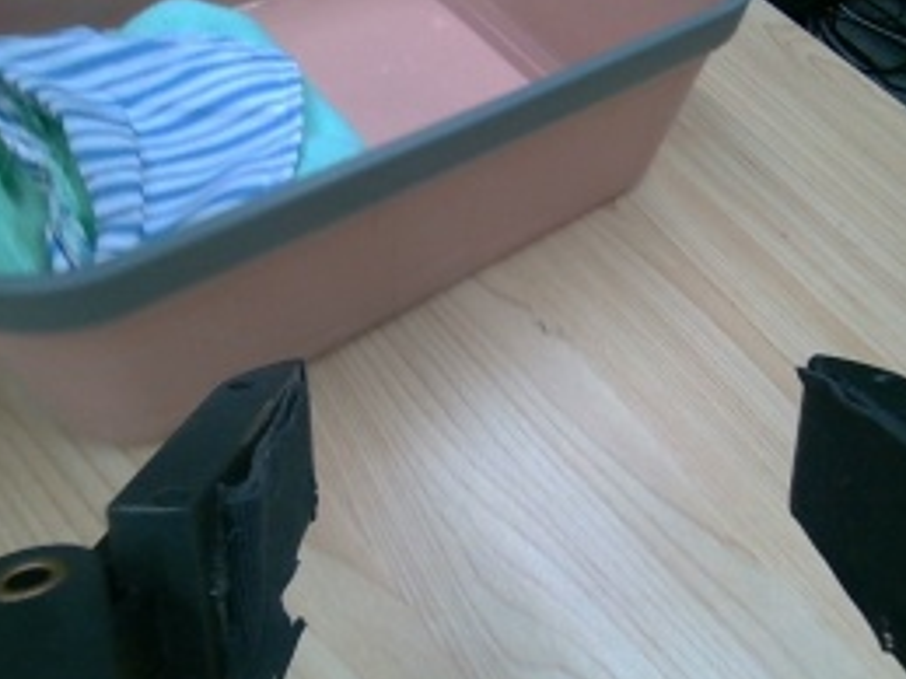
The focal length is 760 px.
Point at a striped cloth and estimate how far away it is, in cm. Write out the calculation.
Position in the image: (148, 124)
Edge pixels: (18, 160), (276, 53)
Size in the image = √((276 − 18)² + (160 − 53)²) = 279 px
Real size ≈ 9.4 cm
Distance from the camera = focal length × real size / size in the image = 760 × 9.4 / 279 = 25.6 cm
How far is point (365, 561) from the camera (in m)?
0.219
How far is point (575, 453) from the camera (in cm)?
24.9
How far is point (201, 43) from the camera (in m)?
0.274
